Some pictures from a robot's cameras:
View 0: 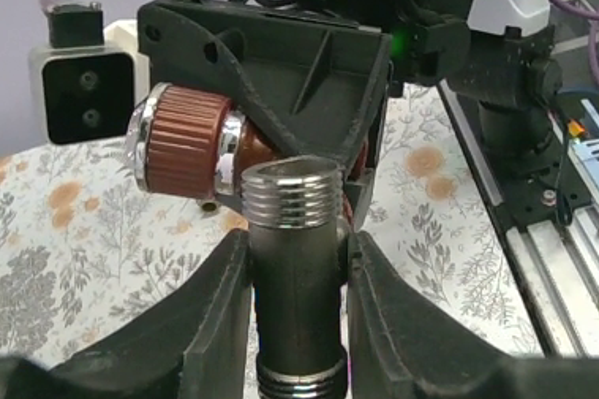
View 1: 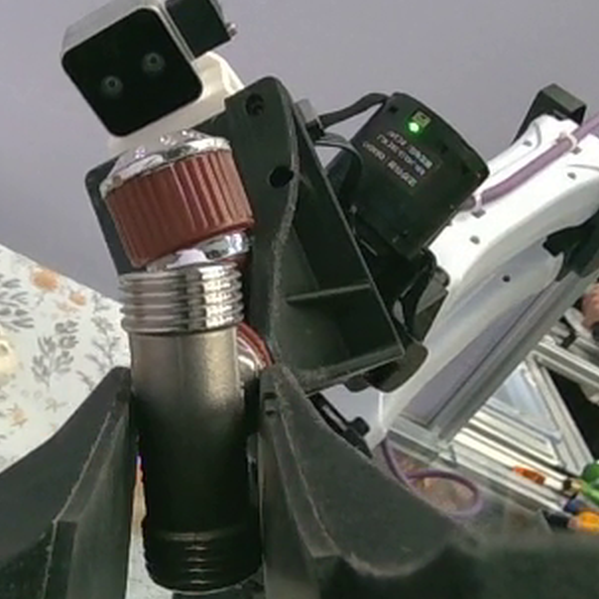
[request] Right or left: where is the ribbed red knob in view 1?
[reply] left
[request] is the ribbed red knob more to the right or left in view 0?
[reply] left
